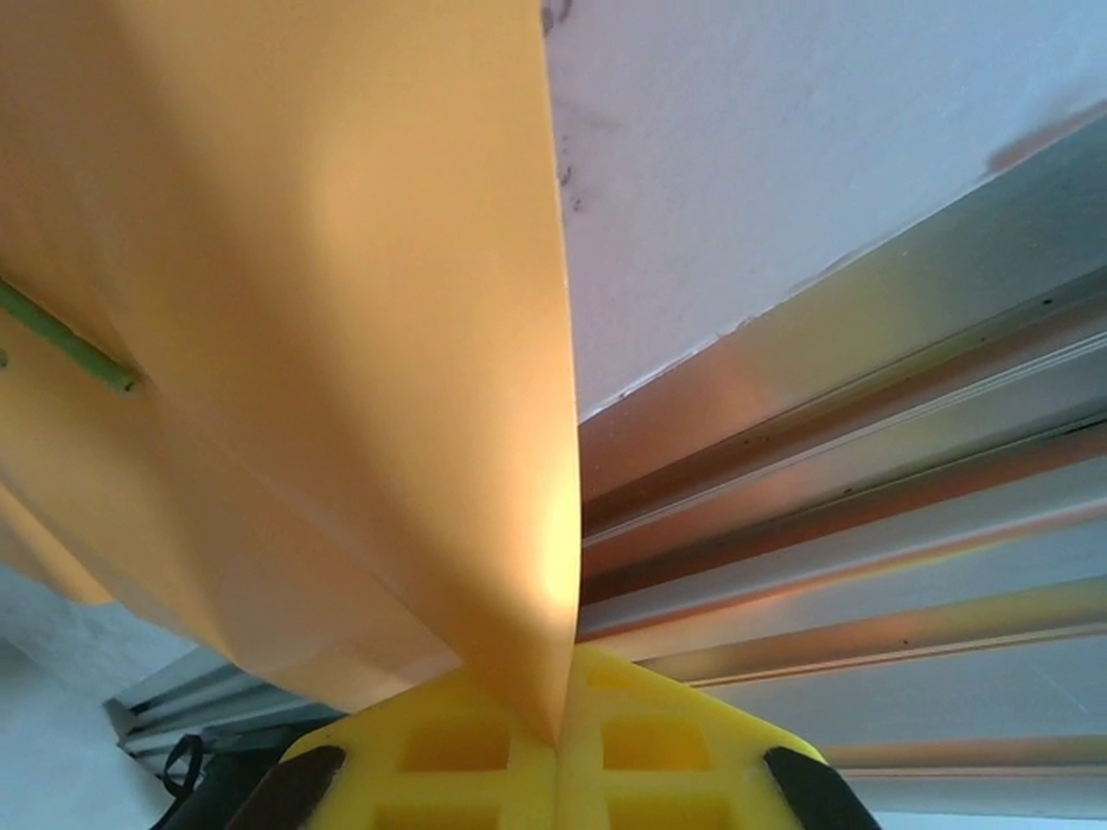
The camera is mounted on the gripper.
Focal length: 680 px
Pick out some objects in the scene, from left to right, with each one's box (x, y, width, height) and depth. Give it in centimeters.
- green stick: [0, 278, 140, 116]; 15.4 cm
- metal window frame: [118, 119, 989, 699]; 9.7 cm

